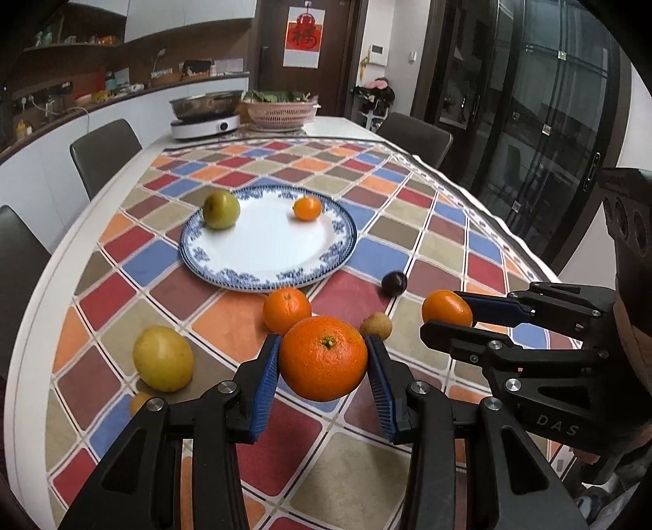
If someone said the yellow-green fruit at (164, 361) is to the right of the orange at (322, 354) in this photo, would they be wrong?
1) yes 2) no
1
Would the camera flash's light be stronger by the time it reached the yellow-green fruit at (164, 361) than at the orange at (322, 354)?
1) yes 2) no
2
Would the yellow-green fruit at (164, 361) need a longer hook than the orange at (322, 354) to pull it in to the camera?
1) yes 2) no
1
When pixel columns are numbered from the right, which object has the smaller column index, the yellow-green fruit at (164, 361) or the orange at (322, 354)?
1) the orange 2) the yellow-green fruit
1
